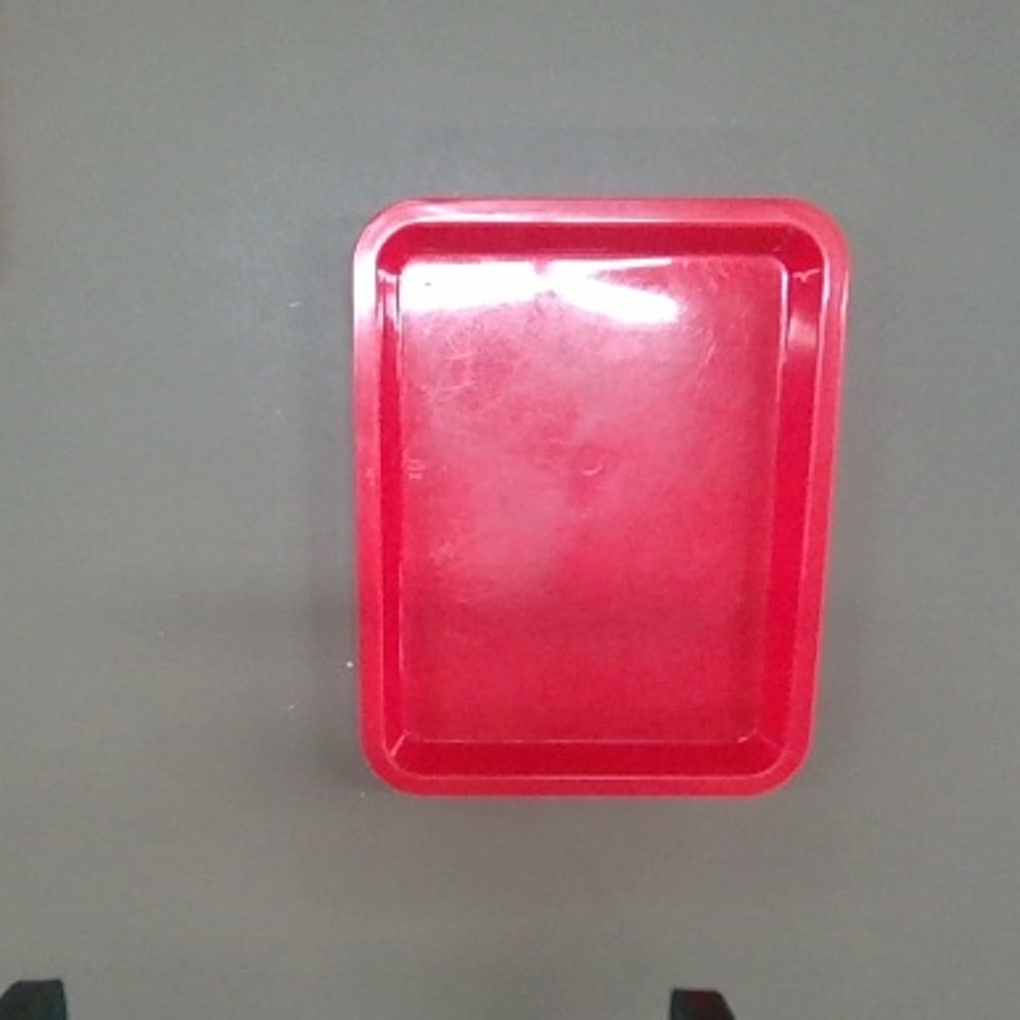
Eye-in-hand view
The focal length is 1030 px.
The tray seen at (601, 381): how wide (m)? No need to be exact.
Answer: 0.26
What's the distance from my viewpoint to the tray seen at (601, 381) (m)? No need to be exact.
Answer: 0.58
